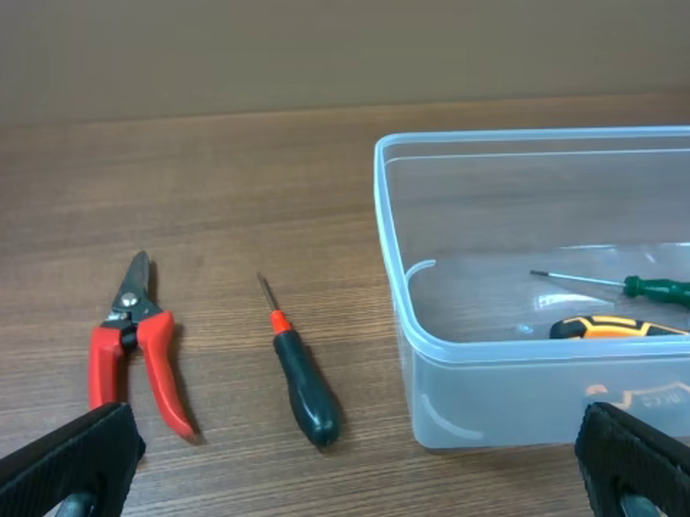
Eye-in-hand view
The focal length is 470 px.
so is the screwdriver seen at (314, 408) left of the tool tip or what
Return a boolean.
True

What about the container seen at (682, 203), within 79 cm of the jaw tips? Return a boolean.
True

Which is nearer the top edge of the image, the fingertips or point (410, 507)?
The fingertips.

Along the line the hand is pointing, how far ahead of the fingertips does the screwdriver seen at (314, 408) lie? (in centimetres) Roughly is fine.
Roughly 12 cm.

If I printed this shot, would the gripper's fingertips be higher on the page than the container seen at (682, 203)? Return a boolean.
False.

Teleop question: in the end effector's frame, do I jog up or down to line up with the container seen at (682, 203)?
Down.

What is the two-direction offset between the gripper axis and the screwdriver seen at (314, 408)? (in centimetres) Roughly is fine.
Left 2 cm, down 11 cm.

